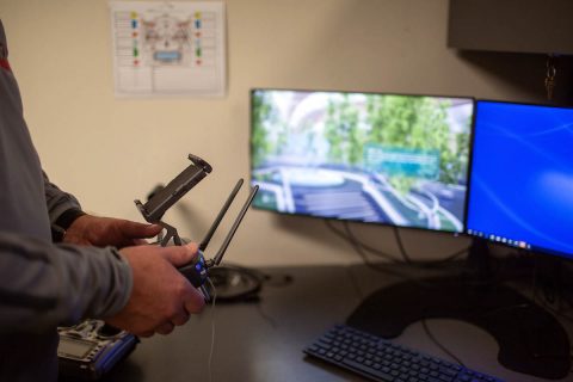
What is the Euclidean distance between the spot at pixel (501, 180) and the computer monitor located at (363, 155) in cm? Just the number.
30
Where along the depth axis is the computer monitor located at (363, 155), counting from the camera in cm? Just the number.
187
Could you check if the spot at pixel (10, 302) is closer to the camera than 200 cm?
yes
